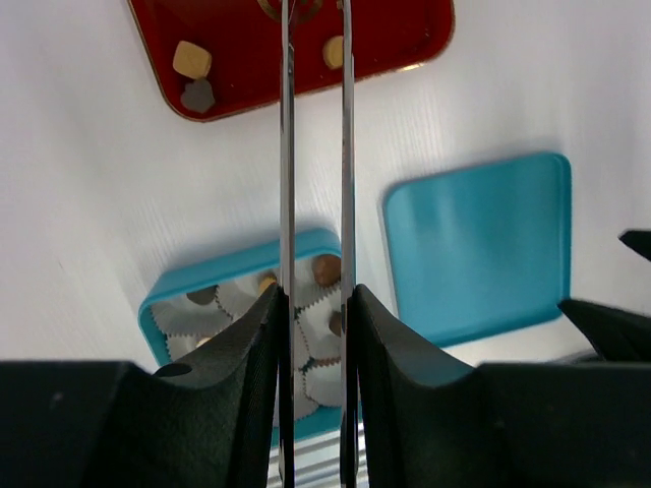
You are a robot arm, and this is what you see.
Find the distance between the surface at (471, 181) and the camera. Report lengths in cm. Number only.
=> 38.1
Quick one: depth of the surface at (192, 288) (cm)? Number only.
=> 32.4
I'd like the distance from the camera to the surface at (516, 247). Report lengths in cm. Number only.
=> 41.0
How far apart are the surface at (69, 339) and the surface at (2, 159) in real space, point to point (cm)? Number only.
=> 17.3
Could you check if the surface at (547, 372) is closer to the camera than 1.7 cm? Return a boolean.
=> False
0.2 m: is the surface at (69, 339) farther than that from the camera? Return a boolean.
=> True
